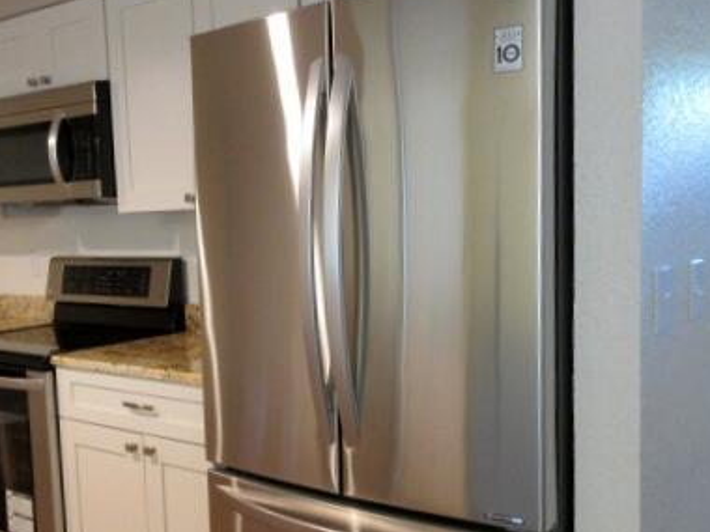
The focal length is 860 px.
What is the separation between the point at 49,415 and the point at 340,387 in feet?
4.63

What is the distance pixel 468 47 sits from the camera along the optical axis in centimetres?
164

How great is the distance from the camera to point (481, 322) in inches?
64.6

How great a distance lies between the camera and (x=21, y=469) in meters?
2.87

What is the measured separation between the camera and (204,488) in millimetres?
2402

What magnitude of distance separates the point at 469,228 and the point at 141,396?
1.31 meters

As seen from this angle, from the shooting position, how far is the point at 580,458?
1635 millimetres

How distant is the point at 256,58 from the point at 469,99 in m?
0.54

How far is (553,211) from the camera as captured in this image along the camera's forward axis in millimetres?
1609

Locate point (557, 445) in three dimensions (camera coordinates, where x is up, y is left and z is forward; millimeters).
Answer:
(-339, -380, 1643)

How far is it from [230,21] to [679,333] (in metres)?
1.67

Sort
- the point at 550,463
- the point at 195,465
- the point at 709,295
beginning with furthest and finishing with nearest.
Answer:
the point at 195,465
the point at 709,295
the point at 550,463

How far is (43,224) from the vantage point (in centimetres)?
380

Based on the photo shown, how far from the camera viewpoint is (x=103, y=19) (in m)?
3.06

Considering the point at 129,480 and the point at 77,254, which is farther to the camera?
the point at 77,254

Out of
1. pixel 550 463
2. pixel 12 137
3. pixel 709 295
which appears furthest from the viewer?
pixel 12 137

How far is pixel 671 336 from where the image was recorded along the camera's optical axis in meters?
1.72

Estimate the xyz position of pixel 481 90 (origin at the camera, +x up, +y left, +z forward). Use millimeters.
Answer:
(321, -228, 1623)

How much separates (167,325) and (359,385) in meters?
1.66

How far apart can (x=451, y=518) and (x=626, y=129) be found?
2.65 feet

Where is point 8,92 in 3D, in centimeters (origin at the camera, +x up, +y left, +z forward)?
(71, 140, 339)

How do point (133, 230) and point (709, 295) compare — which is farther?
point (133, 230)

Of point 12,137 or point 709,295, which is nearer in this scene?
point 709,295
